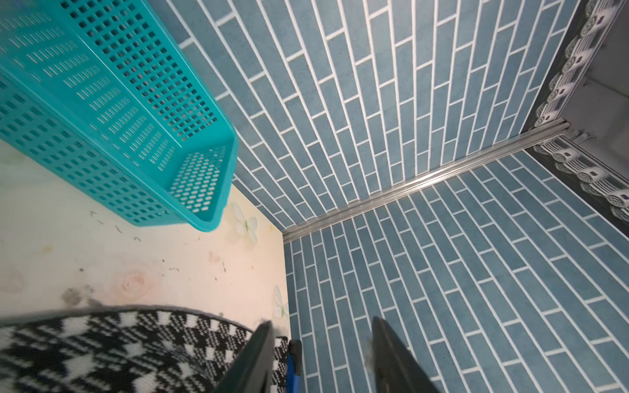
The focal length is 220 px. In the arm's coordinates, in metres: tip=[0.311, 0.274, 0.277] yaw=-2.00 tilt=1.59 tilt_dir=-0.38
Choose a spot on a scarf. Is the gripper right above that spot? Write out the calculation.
Scarf: at (102, 343)
Spot straight below the gripper: below the image
Gap right in the image: about 0.025 m
Gap up in the image: about 0.088 m
Image right, in the arm's axes = (cos(yaw), sin(yaw)) = (cos(-2.00), sin(-2.00)) = (-0.416, -0.909)
Image up, in the arm's axes = (-sin(yaw), cos(yaw)) = (0.909, -0.416)
Move = gap right * image right + gap up * image up = 0.025 * (-0.416, -0.909) + 0.088 * (0.909, -0.416) = (0.070, -0.059) m
New position = tip + move = (0.311, 0.274) + (0.070, -0.059) = (0.381, 0.215) m
Length of the move = sqrt(0.070^2 + (-0.059)^2) = 0.092 m
Lined up (within 0.02 m)? 0.092 >= 0.02, so no
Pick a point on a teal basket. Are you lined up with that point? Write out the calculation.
Teal basket: at (102, 102)
Spot straight below the gripper: below the image
Gap right in the image: about -0.214 m
Gap up in the image: about 0.296 m
Image right, in the arm's axes = (cos(yaw), sin(yaw)) = (cos(-2.00), sin(-2.00)) = (-0.416, -0.909)
Image up, in the arm's axes = (-sin(yaw), cos(yaw)) = (0.909, -0.416)
Move = gap right * image right + gap up * image up = -0.214 * (-0.416, -0.909) + 0.296 * (0.909, -0.416) = (0.358, 0.071) m
New position = tip + move = (0.311, 0.274) + (0.358, 0.071) = (0.669, 0.345) m
Length of the move = sqrt(0.358^2 + 0.071^2) = 0.365 m
Lined up (within 0.02 m)? 0.365 >= 0.02, so no
